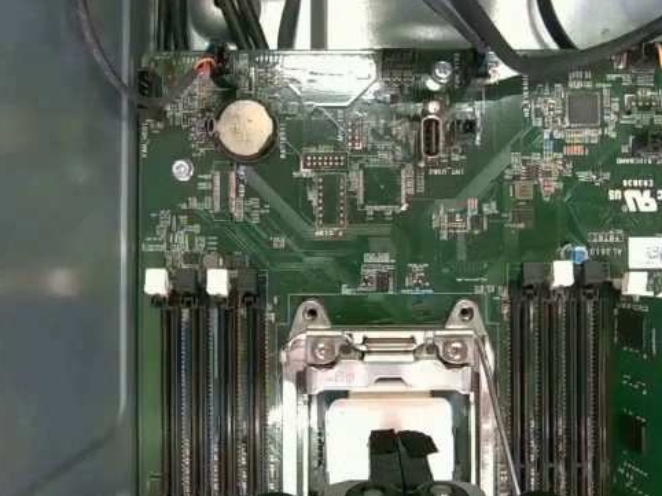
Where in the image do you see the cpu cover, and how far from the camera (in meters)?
(382,355), 0.190 meters

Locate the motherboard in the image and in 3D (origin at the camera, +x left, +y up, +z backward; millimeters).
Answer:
(382,208), at (-19, 14, -197)

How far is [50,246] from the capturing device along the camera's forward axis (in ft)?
0.501

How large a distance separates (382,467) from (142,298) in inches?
4.36

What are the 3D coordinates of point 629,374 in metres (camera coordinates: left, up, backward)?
(-0.099, -0.042, -0.174)

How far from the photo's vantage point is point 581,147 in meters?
0.193

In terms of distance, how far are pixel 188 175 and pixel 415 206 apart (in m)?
0.083

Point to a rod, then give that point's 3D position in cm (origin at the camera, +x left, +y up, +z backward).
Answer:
[500,427], at (-6.1, -6.4, -19.1)

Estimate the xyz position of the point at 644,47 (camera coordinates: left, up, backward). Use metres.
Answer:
(-0.110, 0.070, -0.183)

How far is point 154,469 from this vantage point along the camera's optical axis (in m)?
0.198

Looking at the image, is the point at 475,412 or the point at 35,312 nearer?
the point at 35,312

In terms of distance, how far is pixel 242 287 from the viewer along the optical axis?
0.182 meters

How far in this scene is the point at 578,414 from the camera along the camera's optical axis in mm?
188

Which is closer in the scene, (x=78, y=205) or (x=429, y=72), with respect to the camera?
(x=78, y=205)

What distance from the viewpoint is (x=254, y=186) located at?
0.656 ft

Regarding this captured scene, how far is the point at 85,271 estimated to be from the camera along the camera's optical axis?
6.77 inches

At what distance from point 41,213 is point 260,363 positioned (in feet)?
0.284

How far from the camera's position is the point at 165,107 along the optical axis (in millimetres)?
203

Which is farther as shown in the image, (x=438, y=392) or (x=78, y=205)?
(x=438, y=392)

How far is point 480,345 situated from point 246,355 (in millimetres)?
83
